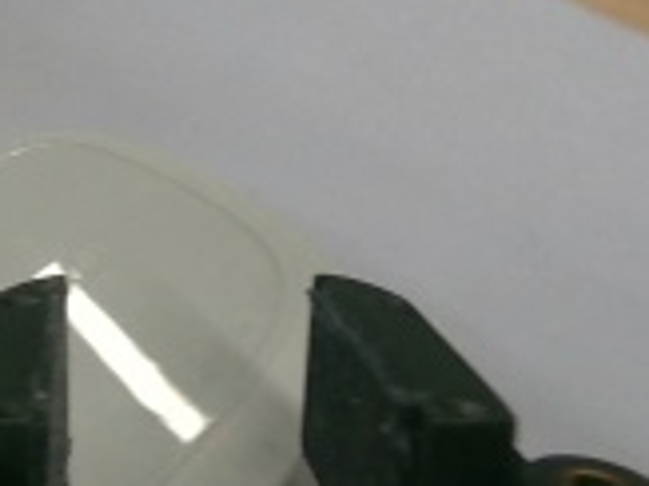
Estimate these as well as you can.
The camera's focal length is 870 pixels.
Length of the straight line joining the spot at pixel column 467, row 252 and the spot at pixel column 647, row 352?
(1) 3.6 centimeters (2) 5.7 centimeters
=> (2)
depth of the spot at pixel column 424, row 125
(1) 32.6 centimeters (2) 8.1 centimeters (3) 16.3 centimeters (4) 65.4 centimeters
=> (1)
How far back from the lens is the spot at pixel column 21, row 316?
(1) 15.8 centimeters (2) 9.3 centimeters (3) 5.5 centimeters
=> (2)
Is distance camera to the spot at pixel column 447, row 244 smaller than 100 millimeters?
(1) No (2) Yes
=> (1)
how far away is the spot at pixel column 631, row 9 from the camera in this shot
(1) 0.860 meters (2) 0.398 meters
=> (2)
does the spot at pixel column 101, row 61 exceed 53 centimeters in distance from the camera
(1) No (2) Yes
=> (1)
